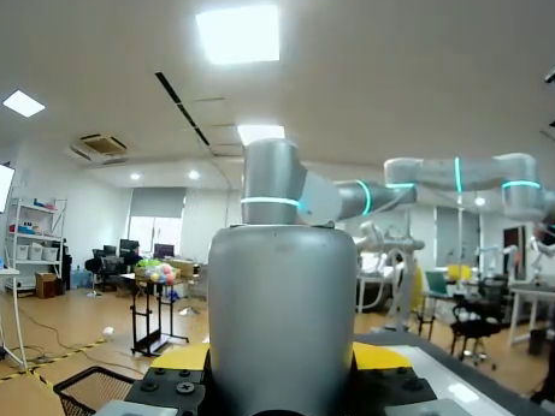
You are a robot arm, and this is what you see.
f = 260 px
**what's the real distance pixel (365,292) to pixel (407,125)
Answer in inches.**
They're about 120.7 in apart.

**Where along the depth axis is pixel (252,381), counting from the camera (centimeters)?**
About 6.4 cm.

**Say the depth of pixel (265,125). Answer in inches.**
That's 125.4 in.

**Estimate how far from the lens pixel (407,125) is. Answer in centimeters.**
Around 274.2 cm.

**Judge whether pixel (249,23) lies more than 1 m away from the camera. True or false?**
True

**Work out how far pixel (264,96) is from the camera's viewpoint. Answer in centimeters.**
It's about 256.5 cm away.

